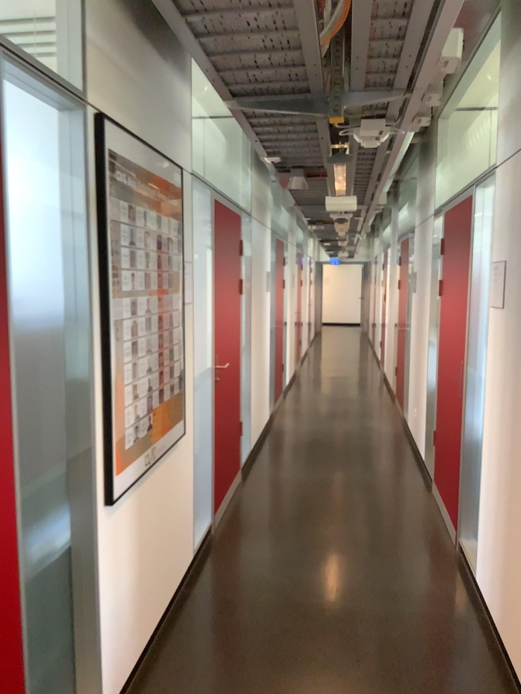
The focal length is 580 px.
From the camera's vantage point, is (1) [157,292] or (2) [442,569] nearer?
(1) [157,292]

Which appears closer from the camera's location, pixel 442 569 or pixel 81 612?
pixel 81 612

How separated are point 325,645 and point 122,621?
93 cm

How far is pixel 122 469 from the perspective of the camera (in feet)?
6.98

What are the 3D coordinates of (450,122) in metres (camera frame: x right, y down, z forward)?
(1.32, -1.50, 4.03)

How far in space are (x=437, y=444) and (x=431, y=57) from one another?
3094 mm

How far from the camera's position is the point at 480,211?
3264 mm

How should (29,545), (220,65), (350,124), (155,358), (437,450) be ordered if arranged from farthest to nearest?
(437,450) > (350,124) > (155,358) > (220,65) > (29,545)

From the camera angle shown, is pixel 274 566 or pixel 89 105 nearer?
pixel 89 105

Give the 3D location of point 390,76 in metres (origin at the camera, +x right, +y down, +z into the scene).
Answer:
(0.46, -0.92, 2.03)

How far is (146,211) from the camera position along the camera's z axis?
229cm

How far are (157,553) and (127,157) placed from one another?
1.65 m

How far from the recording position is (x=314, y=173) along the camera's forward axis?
4.04m

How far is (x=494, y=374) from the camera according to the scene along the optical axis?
2.72 metres

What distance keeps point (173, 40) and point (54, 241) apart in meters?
1.29

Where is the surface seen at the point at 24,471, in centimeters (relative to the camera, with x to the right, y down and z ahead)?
(-65, 37, 162)

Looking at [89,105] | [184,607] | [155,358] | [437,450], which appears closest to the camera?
[89,105]

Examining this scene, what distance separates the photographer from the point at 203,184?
3195mm

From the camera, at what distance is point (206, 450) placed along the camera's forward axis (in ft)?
11.5

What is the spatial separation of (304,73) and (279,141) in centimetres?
101

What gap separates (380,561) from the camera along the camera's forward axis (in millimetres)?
3334

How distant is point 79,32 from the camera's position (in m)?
1.77

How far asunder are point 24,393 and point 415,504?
127 inches
